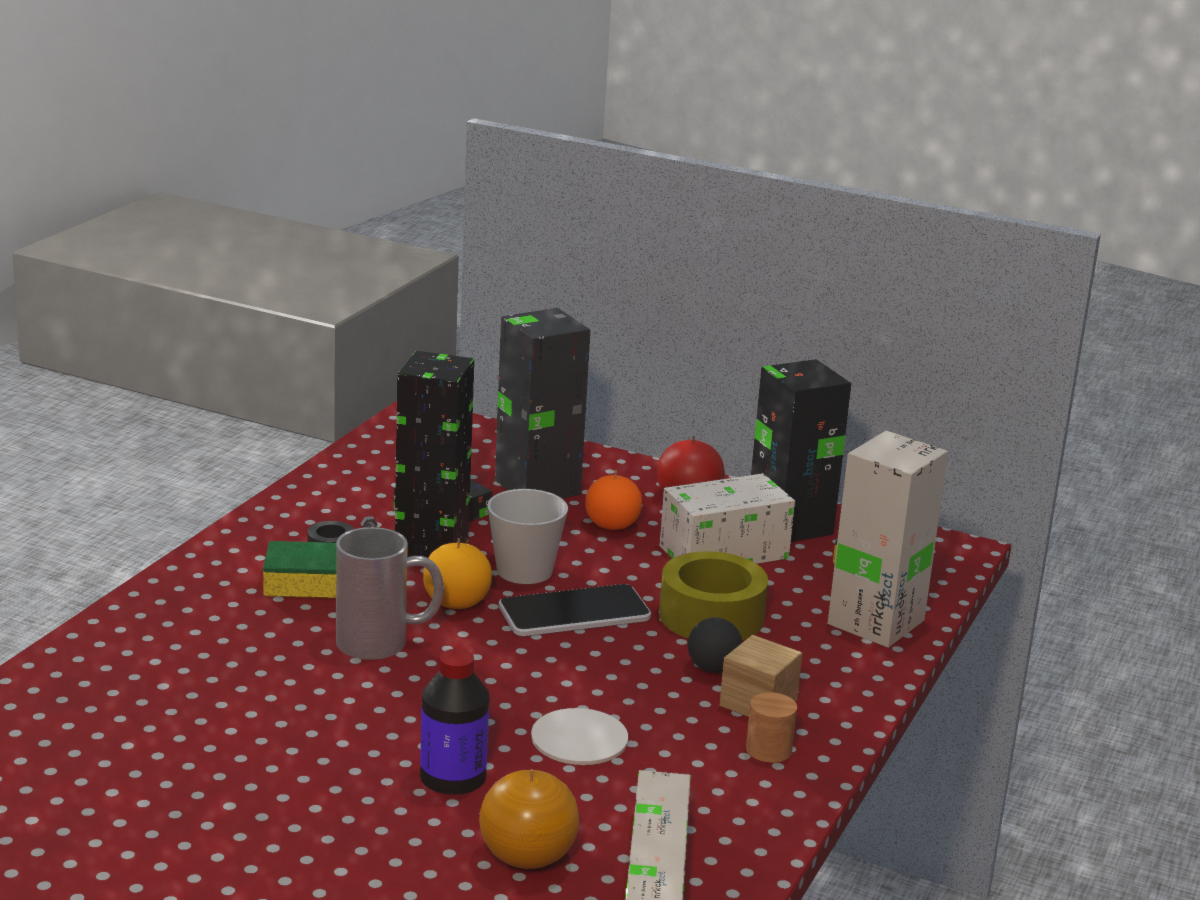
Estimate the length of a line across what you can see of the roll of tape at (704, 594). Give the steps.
Physical size ≈ 10.8 cm
Opposite edges: (661, 593), (766, 596)
Size in pixels = sqrt((766 - 661)^2 + (596 - 593)^2) = 105 px
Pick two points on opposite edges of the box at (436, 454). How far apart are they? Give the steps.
Physical size ≈ 8.0 cm
Opposite edges: (396, 453), (470, 456)
Size in pixels = sqrt((470 - 396)^2 + (456 - 453)^2) = 74 px
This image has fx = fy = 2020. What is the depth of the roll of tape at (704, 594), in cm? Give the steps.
Distance from the camera = focal length * physical size / size in pixels = 2020 * 10.8 / 105 = 207.8 cm
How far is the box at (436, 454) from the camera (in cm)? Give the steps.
Distance from the camera = focal length * physical size / size in pixels = 2020 * 8.0 / 74 = 218.4 cm
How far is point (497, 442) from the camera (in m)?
2.345
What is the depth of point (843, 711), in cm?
194.7
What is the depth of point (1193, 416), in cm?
424.6
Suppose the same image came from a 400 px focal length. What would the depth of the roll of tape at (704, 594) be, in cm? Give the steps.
Distance from the camera = focal length * physical size / size in pixels = 400 * 10.8 / 105 = 41.1 cm
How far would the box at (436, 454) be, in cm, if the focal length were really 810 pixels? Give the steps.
Distance from the camera = focal length * physical size / size in pixels = 810 * 8.0 / 74 = 87.6 cm
